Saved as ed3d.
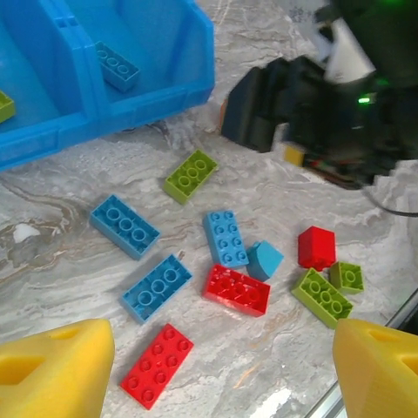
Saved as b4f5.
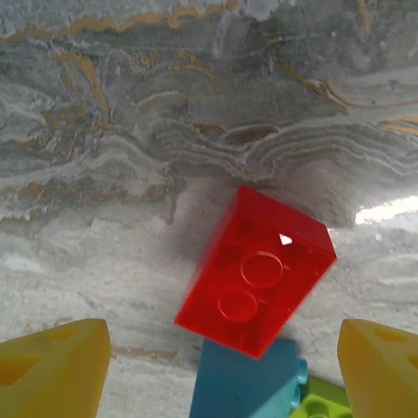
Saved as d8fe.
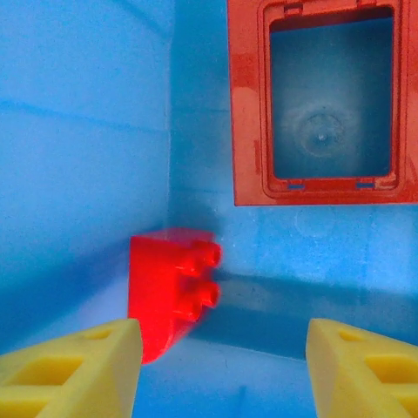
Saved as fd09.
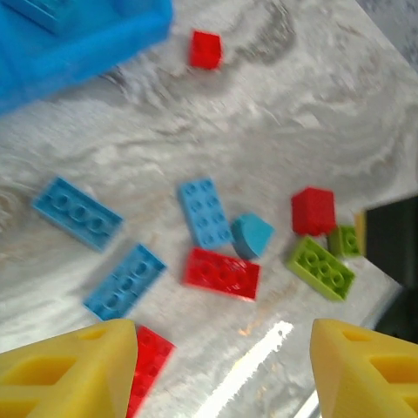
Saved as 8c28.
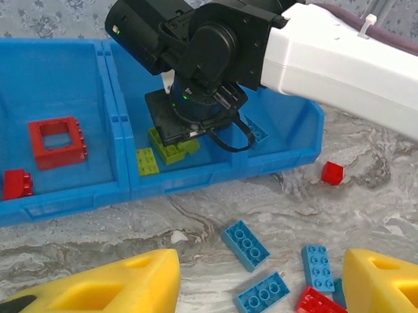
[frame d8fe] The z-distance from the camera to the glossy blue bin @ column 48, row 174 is 0.082m.
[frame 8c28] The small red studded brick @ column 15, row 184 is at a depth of 0.375m.
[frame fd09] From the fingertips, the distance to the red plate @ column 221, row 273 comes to 0.204m.
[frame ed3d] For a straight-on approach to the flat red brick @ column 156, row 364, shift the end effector 0.056m left and 0.172m down.
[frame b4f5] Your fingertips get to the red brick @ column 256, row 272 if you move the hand 0.010m right, 0.011m up and 0.015m forward.
